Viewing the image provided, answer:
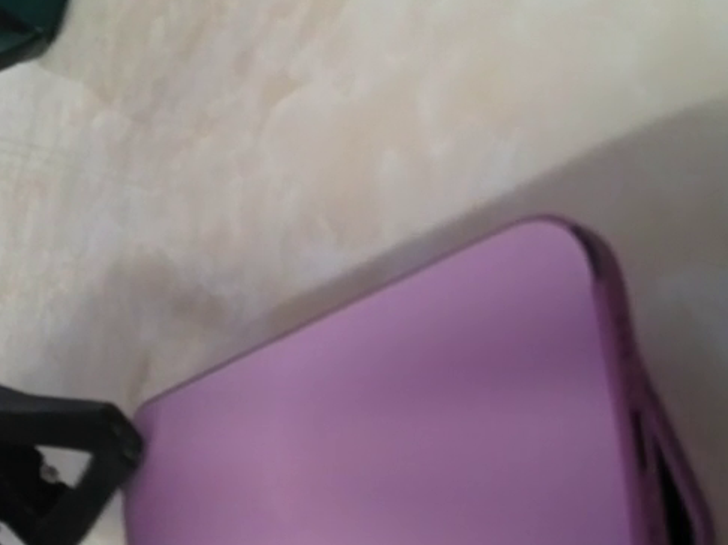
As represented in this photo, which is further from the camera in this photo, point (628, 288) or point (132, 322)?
point (132, 322)

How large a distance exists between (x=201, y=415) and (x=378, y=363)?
61mm

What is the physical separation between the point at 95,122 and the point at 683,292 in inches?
10.75

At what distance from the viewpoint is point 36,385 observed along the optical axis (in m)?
0.337

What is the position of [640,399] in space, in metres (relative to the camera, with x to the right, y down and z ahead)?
(0.036, 0.016, 0.095)

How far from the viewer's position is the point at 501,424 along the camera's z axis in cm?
10.6

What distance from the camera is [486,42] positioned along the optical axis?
161 mm

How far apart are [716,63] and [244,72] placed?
0.150 metres

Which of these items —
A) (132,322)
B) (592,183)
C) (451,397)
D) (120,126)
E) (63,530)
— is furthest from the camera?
(120,126)

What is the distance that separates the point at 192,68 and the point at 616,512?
218 millimetres

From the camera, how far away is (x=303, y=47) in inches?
8.31

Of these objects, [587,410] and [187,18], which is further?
[187,18]

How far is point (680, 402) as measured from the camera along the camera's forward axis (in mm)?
119

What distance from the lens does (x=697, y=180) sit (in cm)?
12.2

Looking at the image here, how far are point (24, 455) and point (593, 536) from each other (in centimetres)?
18.0

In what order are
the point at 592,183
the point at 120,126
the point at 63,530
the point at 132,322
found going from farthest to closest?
1. the point at 120,126
2. the point at 132,322
3. the point at 63,530
4. the point at 592,183

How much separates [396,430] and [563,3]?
0.090 metres

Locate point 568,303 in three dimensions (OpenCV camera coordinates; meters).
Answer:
(0.027, 0.004, 0.101)

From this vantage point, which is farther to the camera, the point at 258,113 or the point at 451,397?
the point at 258,113

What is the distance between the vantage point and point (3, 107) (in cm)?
45.1

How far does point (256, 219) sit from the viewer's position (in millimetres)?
216

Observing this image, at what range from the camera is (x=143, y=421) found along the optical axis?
196mm

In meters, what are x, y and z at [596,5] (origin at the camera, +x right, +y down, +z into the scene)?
(0.045, -0.052, 0.141)
